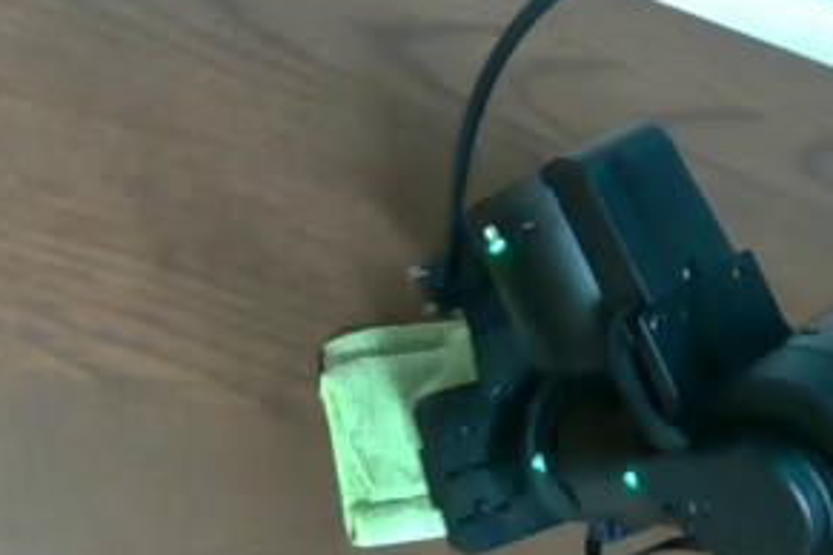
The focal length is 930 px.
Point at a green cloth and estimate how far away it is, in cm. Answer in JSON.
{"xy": [387, 364], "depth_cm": 50.0}
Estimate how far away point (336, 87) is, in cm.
56.0
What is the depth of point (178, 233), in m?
0.502
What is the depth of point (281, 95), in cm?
54.5
